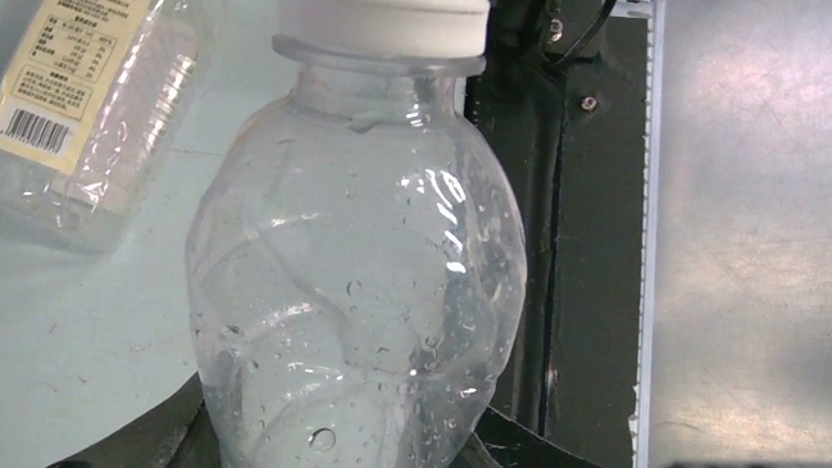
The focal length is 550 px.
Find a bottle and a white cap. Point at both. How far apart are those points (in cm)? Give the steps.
Bottle: at (359, 262), depth ≈ 7.7 cm
White cap: at (373, 21), depth ≈ 6.9 cm
Offset in the image plane ≈ 3.0 cm
Depth offset = 7.7 - 6.9 = 0.8 cm
Total distance = √(offset in the image plane² + depth offset²) = √(3.0² + 0.8²) = 3.1 cm
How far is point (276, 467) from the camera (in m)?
0.082
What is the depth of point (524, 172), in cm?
36.5
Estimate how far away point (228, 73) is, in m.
0.366
